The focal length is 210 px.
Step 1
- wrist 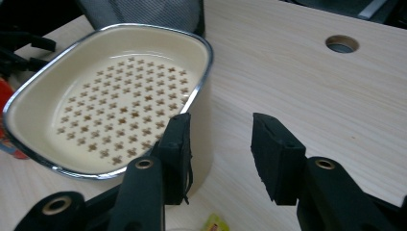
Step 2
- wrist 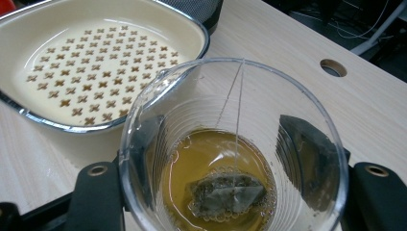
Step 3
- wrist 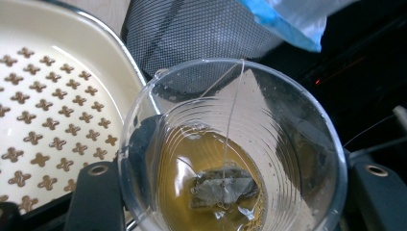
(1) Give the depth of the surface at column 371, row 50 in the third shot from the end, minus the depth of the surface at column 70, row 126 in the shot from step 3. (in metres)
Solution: 0.200 m
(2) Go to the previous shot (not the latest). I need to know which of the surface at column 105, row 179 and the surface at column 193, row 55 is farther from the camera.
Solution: the surface at column 193, row 55
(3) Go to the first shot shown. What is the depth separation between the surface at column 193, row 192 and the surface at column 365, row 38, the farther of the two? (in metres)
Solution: 0.115 m
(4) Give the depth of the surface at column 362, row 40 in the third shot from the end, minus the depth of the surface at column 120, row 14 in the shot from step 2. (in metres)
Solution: 0.132 m
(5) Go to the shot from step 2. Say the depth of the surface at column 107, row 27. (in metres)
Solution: 0.204 m
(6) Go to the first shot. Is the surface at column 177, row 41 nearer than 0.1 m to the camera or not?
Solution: no
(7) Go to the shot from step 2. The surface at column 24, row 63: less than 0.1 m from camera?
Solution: no
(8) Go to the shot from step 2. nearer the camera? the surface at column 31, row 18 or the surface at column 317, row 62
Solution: the surface at column 31, row 18
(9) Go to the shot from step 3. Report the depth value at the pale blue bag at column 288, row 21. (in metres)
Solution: 0.186 m
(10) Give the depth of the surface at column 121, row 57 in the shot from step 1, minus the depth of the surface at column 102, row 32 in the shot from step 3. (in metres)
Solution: 0.067 m
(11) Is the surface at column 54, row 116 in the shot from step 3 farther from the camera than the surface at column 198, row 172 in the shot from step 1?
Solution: no
